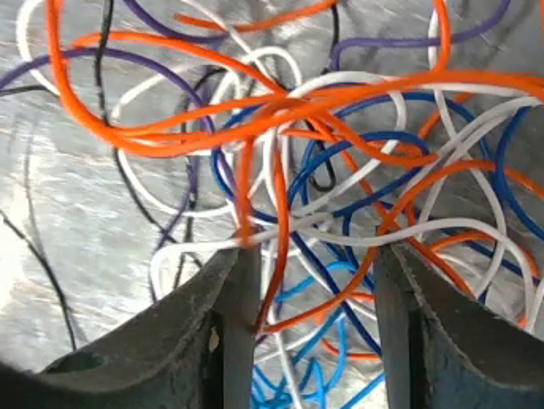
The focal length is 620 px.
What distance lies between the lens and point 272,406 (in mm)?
207

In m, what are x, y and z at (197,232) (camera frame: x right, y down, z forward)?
(-0.023, 0.008, 0.196)

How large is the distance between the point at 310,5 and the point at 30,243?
0.136m

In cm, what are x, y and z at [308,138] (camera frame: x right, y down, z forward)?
(1.0, -1.7, 16.2)

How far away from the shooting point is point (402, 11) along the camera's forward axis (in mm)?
145

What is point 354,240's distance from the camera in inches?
5.94

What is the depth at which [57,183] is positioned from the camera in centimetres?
21.1

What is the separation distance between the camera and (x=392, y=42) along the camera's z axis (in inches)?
5.82

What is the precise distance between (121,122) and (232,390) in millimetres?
101

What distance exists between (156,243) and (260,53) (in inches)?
2.93

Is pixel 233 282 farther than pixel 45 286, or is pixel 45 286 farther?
pixel 45 286

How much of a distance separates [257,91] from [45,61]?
7.0 cm

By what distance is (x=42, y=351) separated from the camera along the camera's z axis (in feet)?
0.813

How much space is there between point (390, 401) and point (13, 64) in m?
0.152

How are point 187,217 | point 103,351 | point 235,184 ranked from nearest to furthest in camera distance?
point 103,351 → point 235,184 → point 187,217

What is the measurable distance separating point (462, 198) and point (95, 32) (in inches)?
4.49

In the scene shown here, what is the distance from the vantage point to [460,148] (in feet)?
0.473

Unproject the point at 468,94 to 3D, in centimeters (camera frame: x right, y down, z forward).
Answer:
(4.7, -2.6, 14.5)

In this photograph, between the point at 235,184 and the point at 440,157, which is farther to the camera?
the point at 235,184

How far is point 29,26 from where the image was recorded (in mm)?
190

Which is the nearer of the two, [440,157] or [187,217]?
[440,157]

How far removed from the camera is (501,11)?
13.5 centimetres

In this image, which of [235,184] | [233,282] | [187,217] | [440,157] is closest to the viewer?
[233,282]
